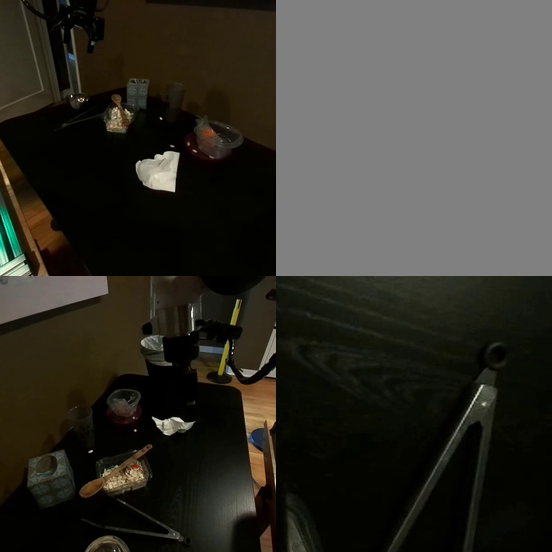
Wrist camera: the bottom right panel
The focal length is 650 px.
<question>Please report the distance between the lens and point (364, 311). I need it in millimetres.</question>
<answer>About 502 mm from the camera.</answer>
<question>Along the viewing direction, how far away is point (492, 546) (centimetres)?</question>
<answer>Depth: 56.8 cm.</answer>
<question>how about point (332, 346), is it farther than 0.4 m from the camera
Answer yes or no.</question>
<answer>Yes.</answer>
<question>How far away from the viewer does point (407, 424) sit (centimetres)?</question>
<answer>Point (407, 424) sits about 52.7 cm away.</answer>
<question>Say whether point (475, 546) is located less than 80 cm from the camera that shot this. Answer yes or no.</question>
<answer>Yes.</answer>
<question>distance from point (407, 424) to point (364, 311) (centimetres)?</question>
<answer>Somewhere around 9.6 cm.</answer>
